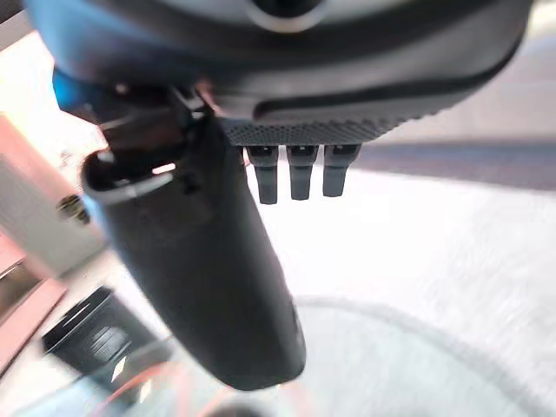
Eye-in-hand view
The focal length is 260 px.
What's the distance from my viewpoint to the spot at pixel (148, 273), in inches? ~2.7 in.
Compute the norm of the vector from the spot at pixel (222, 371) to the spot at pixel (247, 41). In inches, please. ~4.1 in.
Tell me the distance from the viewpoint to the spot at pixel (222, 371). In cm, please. ~9.9 cm.
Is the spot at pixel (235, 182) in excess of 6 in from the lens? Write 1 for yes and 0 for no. 0
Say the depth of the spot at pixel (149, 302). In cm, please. ~7.8 cm.
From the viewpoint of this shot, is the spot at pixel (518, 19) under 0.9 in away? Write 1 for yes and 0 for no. 0
